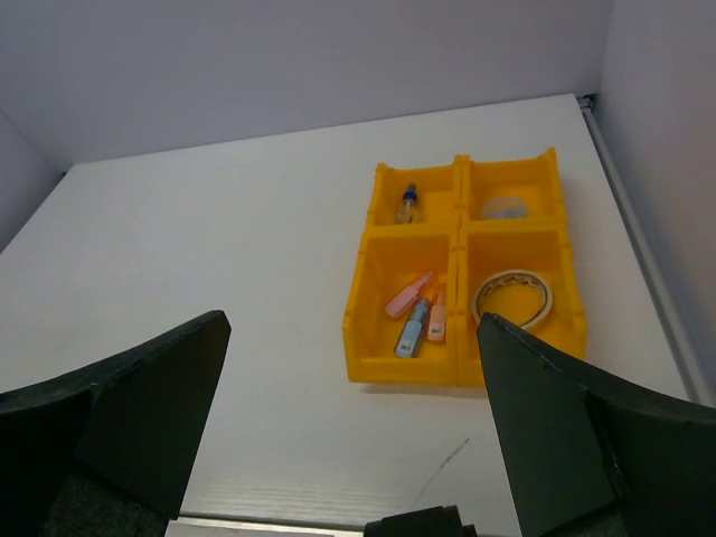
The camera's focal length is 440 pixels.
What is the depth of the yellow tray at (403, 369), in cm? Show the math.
Real size ~ 24.0 cm
Edge pixels: (352, 280), (573, 263)
Apparent size = sqrt((573 - 352)**2 + (280 - 263)**2) = 222 px
Distance from the camera = focal length * real size / apparent size = 440 * 24.0 / 222 = 47.6 cm
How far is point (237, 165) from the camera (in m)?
0.861
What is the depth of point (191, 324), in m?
0.127
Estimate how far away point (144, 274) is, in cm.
71.6
